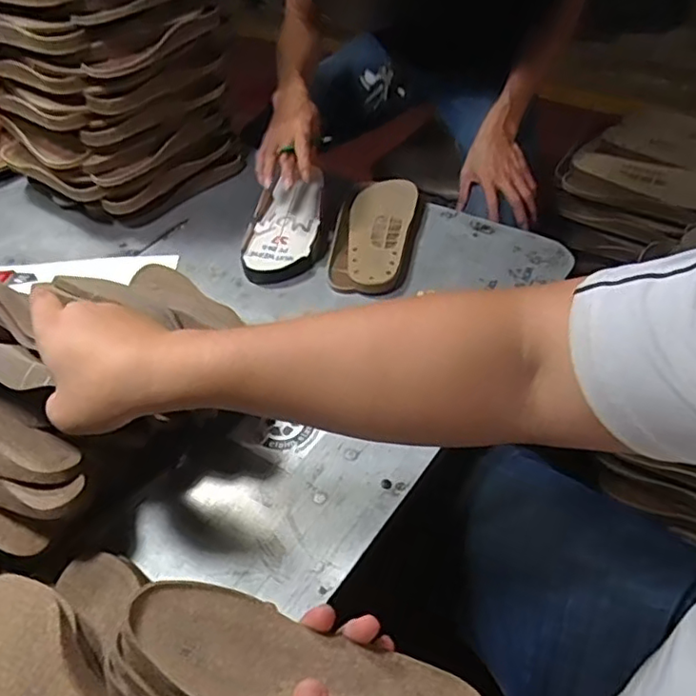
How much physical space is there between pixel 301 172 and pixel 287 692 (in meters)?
0.647

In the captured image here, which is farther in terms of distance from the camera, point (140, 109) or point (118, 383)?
point (140, 109)

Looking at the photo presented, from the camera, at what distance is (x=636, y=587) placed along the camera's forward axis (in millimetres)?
527

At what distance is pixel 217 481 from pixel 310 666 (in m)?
0.281

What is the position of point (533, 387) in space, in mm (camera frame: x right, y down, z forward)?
(117, 25, 385)

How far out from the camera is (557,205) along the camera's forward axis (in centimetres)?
110.9

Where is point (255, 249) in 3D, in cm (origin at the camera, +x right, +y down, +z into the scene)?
(-13.0, -13.8, 86.0)

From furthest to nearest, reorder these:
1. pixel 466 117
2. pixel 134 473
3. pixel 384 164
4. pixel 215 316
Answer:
pixel 384 164 > pixel 466 117 > pixel 215 316 > pixel 134 473

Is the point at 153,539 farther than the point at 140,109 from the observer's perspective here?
No

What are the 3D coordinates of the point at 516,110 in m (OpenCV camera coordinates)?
(0.261, -0.368, 0.959)

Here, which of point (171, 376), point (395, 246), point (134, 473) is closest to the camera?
point (171, 376)

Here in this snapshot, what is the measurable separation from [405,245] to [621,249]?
0.437 metres

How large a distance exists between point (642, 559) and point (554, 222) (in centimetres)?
73.1

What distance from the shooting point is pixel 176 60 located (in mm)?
890

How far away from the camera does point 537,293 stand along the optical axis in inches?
15.49

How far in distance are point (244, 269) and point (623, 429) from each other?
0.621 metres

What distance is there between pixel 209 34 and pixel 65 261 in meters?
0.399

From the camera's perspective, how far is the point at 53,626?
44.4 cm

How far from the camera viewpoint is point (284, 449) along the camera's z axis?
2.147 ft

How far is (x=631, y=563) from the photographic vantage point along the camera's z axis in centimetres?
54.5

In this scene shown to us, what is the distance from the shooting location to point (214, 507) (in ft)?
2.031

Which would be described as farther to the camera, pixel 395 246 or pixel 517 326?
pixel 395 246

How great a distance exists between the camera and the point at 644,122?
1.115 metres
